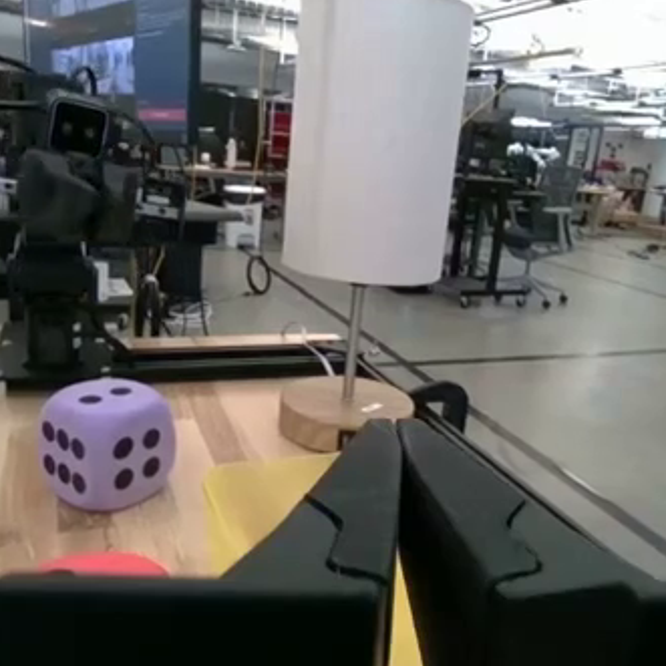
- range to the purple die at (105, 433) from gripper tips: 419 millimeters.
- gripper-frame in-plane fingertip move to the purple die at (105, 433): 180 millimeters left, then 185 millimeters down.
